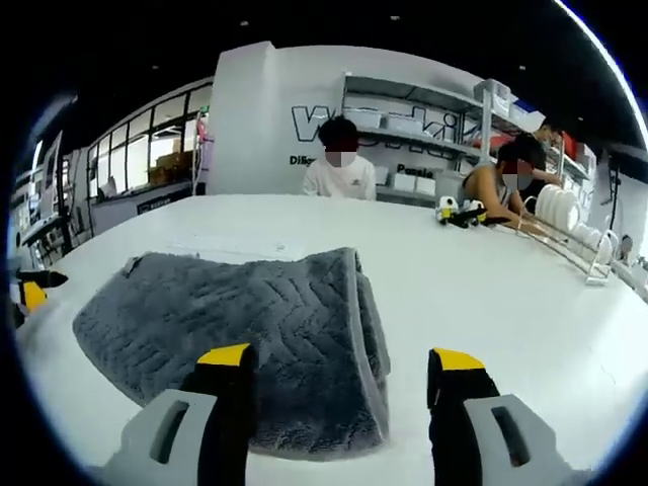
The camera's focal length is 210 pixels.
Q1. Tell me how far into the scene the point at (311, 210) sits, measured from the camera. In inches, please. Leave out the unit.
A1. 25.5

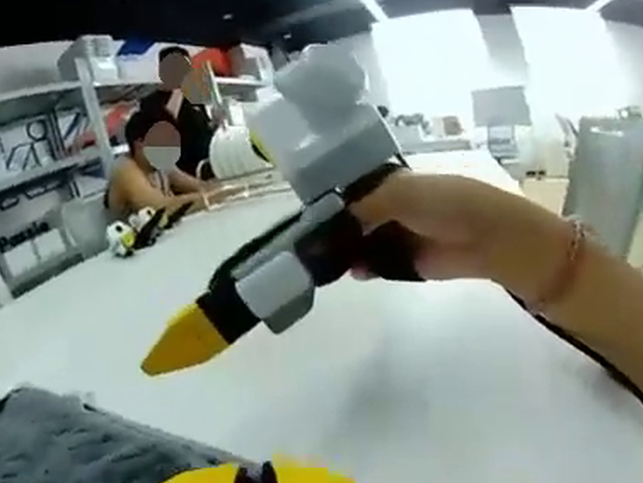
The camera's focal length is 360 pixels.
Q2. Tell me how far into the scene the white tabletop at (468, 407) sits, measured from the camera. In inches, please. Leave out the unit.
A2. 7.2

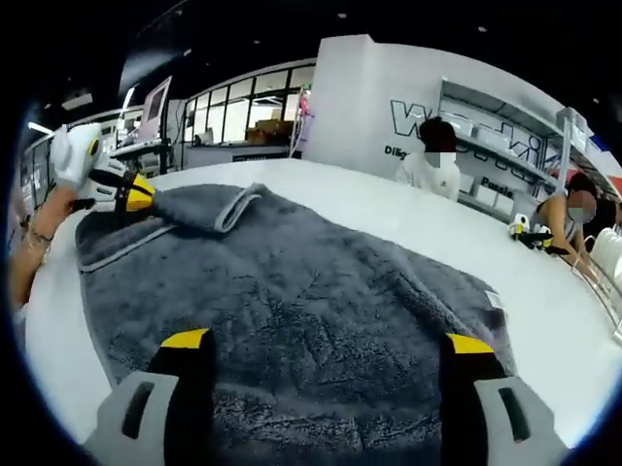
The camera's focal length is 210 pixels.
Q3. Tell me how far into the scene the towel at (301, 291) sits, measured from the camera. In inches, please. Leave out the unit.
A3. 6.4

